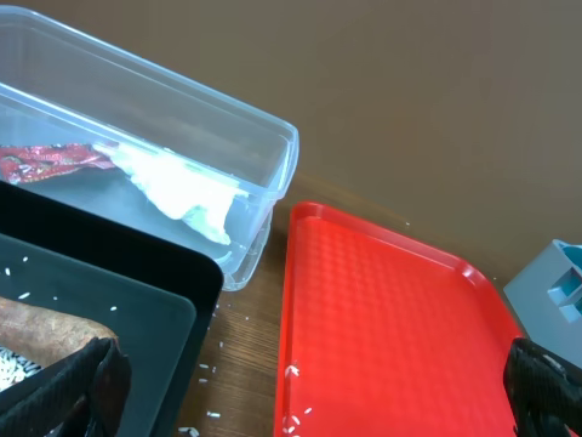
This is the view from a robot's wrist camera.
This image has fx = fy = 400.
Of the brown stick and the red tray at (401, 329), the fingertips are closer to the brown stick.
In the comparison of the red wrapper and the black tray at (159, 321), the gripper's nearest is the black tray.
